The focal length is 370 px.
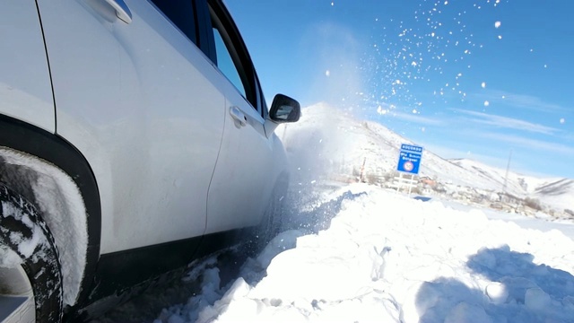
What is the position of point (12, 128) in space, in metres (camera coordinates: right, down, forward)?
(-0.61, -0.07, 0.81)

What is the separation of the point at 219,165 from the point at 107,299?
845 mm

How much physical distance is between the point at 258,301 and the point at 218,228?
0.52m

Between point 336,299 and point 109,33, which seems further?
point 336,299

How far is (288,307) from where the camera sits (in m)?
2.03

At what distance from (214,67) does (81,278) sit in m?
1.36

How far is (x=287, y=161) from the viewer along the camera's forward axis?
4184 millimetres

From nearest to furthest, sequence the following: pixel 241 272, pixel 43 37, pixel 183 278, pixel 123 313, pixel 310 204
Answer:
pixel 43 37 < pixel 123 313 < pixel 183 278 < pixel 241 272 < pixel 310 204

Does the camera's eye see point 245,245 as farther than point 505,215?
No

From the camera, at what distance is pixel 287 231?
3.53 m

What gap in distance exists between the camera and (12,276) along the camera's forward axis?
868mm

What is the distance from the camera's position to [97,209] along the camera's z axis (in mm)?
1131

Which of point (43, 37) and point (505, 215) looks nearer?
point (43, 37)

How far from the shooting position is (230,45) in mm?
3100

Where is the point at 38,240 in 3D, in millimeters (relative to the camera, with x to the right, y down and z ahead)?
(-611, 195, 904)

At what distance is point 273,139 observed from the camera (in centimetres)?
350

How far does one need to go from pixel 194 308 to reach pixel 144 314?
274 mm

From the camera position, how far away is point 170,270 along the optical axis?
188 cm

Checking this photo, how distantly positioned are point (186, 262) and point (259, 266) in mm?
1150

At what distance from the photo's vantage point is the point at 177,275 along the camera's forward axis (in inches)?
82.0

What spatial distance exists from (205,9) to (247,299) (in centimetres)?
175

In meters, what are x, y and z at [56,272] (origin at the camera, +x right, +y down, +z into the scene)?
(-0.61, 0.29, 0.97)

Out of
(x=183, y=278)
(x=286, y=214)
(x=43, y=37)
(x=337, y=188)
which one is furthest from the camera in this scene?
(x=337, y=188)
